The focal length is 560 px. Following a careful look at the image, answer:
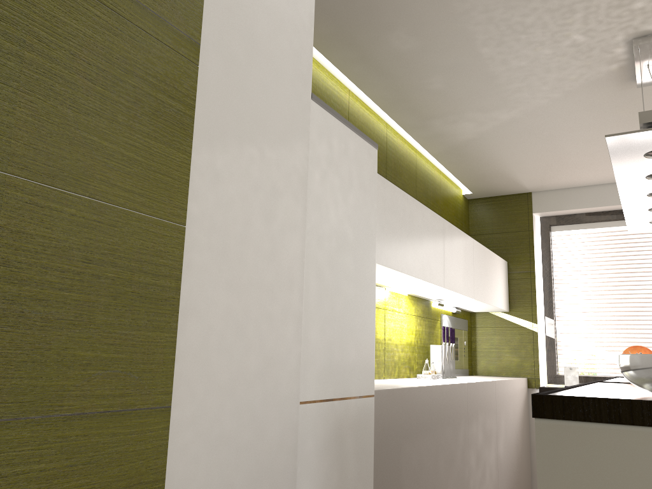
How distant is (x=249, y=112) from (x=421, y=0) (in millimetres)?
1159

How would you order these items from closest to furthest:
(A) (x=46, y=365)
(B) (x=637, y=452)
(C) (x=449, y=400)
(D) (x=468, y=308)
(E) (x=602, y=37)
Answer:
1. (A) (x=46, y=365)
2. (B) (x=637, y=452)
3. (E) (x=602, y=37)
4. (C) (x=449, y=400)
5. (D) (x=468, y=308)

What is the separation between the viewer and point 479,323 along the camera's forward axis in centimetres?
495

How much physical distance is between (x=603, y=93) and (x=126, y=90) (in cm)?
275

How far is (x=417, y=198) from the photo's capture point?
13.3 feet

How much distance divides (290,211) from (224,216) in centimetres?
32

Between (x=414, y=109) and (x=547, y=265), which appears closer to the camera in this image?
(x=414, y=109)

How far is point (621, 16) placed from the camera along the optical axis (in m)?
2.41

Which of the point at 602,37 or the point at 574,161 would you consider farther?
the point at 574,161

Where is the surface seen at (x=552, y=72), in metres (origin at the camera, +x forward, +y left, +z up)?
(2.89, -1.16, 0.88)

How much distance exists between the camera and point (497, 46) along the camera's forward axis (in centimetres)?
267

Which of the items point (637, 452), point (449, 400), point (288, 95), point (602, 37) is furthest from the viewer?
point (449, 400)

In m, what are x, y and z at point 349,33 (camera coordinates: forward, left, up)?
(2.60, -0.11, 0.97)

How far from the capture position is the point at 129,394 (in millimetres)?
1164

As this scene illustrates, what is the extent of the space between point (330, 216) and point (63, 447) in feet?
3.81

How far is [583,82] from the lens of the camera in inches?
117

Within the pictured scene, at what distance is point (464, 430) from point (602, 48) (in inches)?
81.3

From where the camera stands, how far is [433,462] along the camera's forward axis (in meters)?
2.66

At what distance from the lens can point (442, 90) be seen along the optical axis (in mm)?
3120

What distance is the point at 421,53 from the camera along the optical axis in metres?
2.75

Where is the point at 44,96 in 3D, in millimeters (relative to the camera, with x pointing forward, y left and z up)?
(1048, 522, 275)

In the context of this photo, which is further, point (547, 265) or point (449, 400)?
point (547, 265)

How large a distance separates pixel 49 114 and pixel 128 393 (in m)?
0.57
